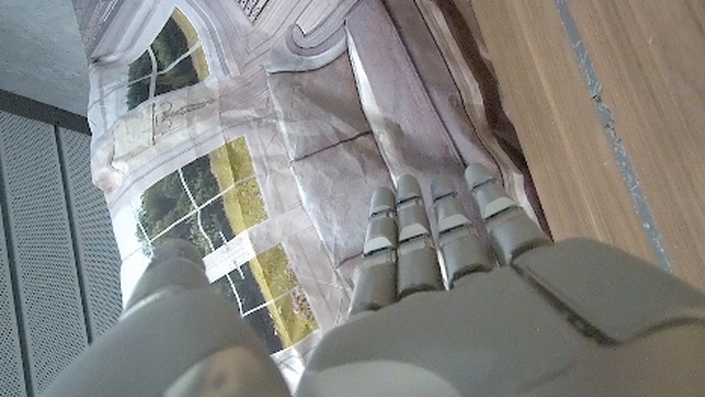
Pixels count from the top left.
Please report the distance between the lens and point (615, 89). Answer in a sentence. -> The depth is 242 mm.
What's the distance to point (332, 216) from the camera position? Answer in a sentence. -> Its depth is about 559 mm.
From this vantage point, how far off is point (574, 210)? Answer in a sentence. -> It's roughly 376 mm from the lens.
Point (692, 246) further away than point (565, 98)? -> No
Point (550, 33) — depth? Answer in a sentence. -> The camera is 322 mm from point (550, 33).
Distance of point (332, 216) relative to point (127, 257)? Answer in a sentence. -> I get 413 mm.
